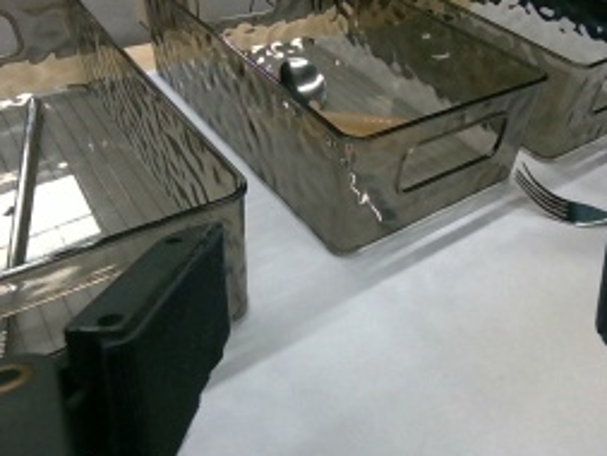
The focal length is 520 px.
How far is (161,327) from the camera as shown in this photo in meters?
0.077

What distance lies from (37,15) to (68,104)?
0.059m

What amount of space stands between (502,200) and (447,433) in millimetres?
170

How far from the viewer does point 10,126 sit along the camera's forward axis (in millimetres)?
366

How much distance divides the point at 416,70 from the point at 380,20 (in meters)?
0.055

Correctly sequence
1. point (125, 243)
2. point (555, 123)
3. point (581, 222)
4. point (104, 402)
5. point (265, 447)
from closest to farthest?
point (104, 402)
point (125, 243)
point (265, 447)
point (581, 222)
point (555, 123)

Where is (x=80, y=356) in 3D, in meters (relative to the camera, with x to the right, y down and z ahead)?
(-0.028, 0.016, 0.071)

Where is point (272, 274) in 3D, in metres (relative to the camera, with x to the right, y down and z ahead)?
(-0.015, 0.024, 0.275)

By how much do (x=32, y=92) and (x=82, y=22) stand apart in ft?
0.255

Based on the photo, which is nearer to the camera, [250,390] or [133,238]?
[133,238]

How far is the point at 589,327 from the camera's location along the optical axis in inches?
9.82

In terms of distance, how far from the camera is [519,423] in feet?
0.696

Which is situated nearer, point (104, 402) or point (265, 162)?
point (104, 402)

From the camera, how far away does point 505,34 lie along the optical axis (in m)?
0.349

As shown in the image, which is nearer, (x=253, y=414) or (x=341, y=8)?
(x=253, y=414)

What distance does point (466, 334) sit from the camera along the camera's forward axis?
0.247 meters

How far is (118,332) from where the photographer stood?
6.9 cm

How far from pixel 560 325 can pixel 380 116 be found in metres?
0.210

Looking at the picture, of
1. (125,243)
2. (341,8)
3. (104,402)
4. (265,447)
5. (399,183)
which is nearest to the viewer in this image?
(104,402)

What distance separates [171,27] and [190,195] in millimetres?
162

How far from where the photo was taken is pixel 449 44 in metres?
0.352

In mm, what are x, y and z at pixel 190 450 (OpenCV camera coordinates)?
(-42, 85, 207)

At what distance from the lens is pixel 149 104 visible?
280 millimetres
